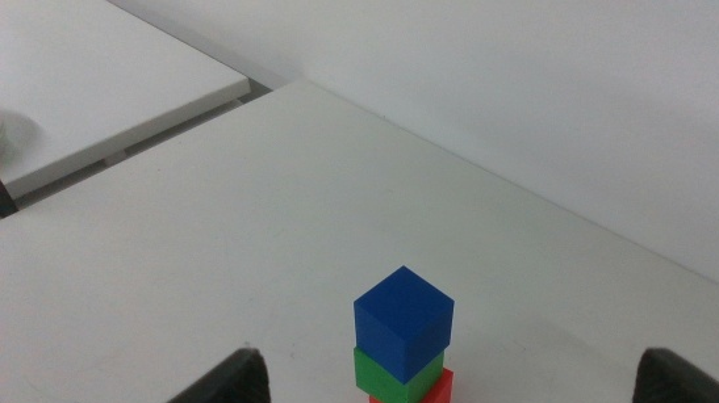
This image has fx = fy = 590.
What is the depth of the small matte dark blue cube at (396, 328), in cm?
41.4
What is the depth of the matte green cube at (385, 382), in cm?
45.0
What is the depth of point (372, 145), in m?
0.784
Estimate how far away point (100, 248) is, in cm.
63.8
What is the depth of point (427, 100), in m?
0.776
